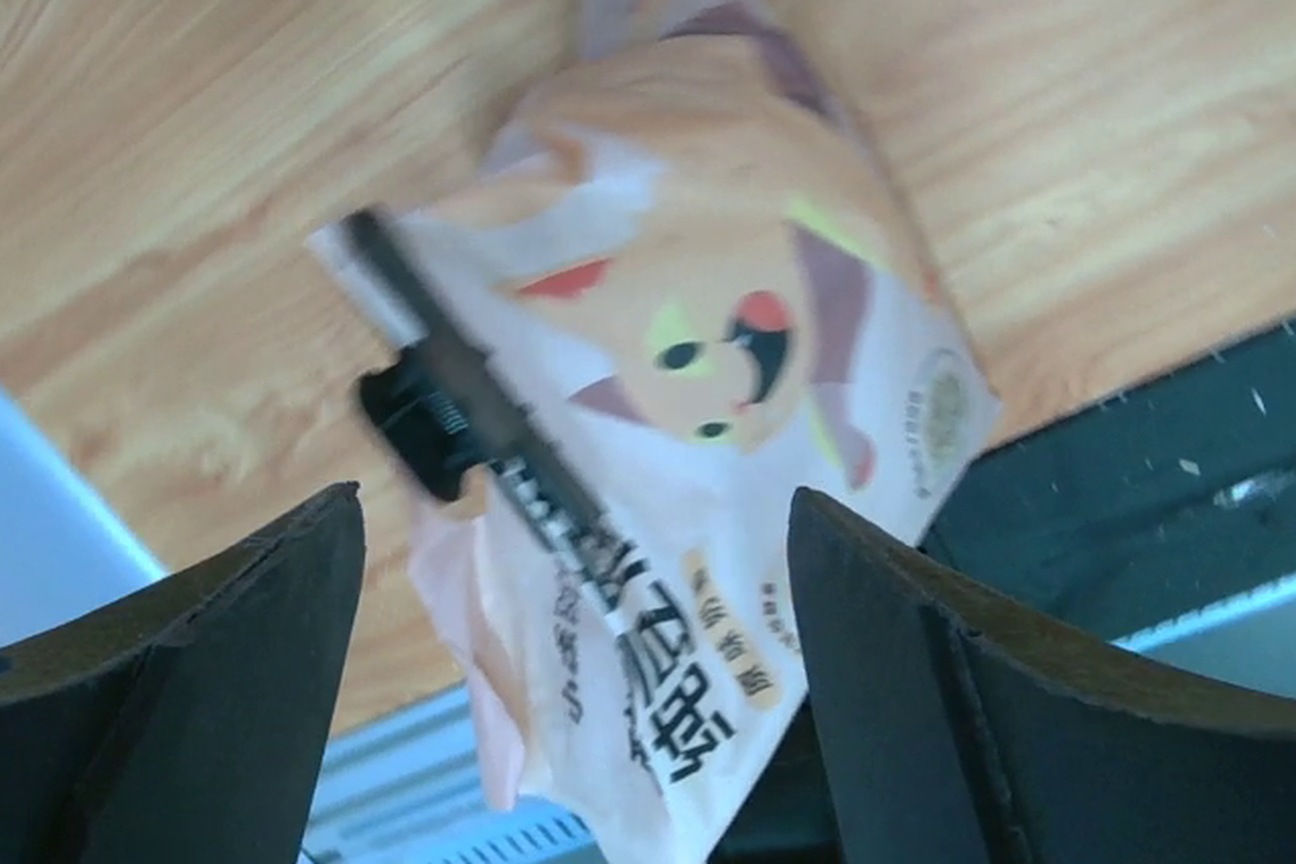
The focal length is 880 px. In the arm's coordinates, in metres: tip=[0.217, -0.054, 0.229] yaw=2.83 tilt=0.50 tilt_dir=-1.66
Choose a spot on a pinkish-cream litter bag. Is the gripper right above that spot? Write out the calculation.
Pinkish-cream litter bag: at (676, 262)
Spot straight below the gripper: (621, 308)
Offset right in the image ~ 0.015 m
Offset up in the image ~ 0.012 m
Image right, in the arm's axes = (cos(yaw), sin(yaw)) = (cos(2.83), sin(2.83)) = (-0.952, 0.307)
Image up, in the arm's axes = (-sin(yaw), cos(yaw)) = (-0.307, -0.952)
Move = offset right * image right + offset up * image up = 0.015 * (-0.952, 0.307) + 0.012 * (-0.307, -0.952) = (-0.018, -0.007) m
Goal = tip + move = (0.217, -0.054) + (-0.018, -0.007) = (0.199, -0.061) m
Length of the move = sqrt((-0.018)**2 + (-0.007)**2) = 0.019 m
Lined up (within 0.02 m)? 0.019 < 0.02, so yes
